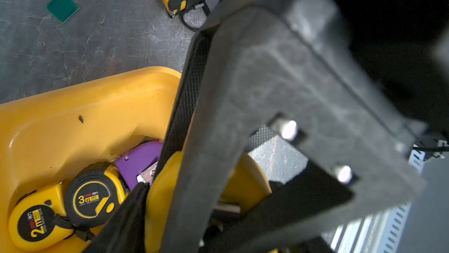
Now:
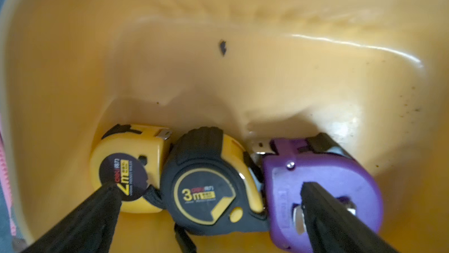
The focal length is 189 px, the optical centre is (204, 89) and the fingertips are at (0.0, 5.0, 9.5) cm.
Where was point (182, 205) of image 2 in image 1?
[78, 209]
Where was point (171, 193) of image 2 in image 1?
[71, 205]
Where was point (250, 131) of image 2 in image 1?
[113, 154]
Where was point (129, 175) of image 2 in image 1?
[41, 219]
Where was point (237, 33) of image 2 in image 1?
[86, 109]
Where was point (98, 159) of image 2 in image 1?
[15, 220]
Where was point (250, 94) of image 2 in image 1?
[106, 135]
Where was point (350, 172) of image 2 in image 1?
[154, 146]
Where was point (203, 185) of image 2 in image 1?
[91, 192]
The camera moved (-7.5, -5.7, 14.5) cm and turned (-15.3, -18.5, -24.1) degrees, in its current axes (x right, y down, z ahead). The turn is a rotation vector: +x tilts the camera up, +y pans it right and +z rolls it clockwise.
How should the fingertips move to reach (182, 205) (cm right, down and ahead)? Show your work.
In image 1: (78, 209)
Lens distortion: small
Corrected for the turn = (78, 209) rotated by (15.3, 18.5, 24.1) degrees = (139, 101)
Disparity in y = 101 - 205 = -104 px
Pixels from centre = 101 - 89 = 12 px
Depth = (focal length * move down - pixels from centre * move ahead) / disparity = (189 * (-5.7) - 12 * 14.5) / (-104) = (-1077.3 - 174) / (-104) = -1251.3 / (-104) = 12.0 cm
Right of the camera ~ -1.4 cm
Down from the camera ~ 6.9 cm
Offset = (right, down, depth) - fingertips = (-1.4, 6.9, 12.0) - (0.0, 5.0, 9.5) = (-1.4, 1.9, 2.5) cm
Between the fingers? no
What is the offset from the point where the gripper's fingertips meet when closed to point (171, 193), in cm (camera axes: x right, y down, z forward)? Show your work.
In image 1: (71, 205)
Lens distortion: small
Corrected for the turn = (71, 205) rotated by (15.3, 18.5, 24.1) degrees = (135, 96)
Disparity in y = 96 - 193 = -97 px
Pixels from centre = 96 - 89 = 7 px
Depth = (focal length * move down - pixels from centre * move ahead) / disparity = (189 * (-5.7) - 7 * 14.5) / (-97) = (-1077.3 - 101.5) / (-97) = -1178.8 / (-97) = 12.2 cm
Right of the camera ~ -2.2 cm
Down from the camera ~ 6.3 cm
Offset = (right, down, depth) - fingertips = (-2.2, 6.3, 12.2) - (0.0, 5.0, 9.5) = (-2.2, 1.3, 2.7) cm
Between the fingers? no
